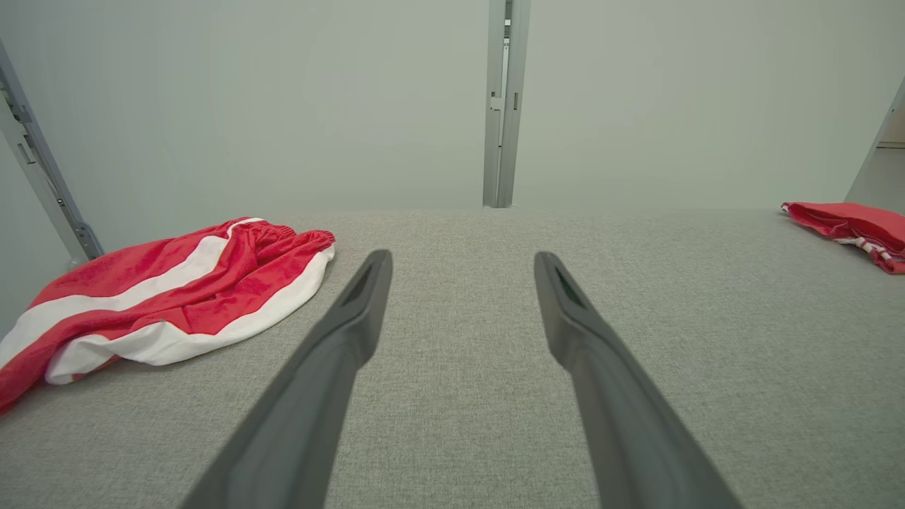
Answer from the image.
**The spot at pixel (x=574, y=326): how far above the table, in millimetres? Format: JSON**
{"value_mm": 156}

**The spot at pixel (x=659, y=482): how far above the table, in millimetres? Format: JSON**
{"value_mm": 157}

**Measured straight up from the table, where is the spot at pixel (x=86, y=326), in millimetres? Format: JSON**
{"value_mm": 36}

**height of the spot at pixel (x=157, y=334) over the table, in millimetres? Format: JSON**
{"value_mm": 24}

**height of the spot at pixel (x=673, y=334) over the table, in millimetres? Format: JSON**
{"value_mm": 0}

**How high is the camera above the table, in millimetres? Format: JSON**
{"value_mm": 217}

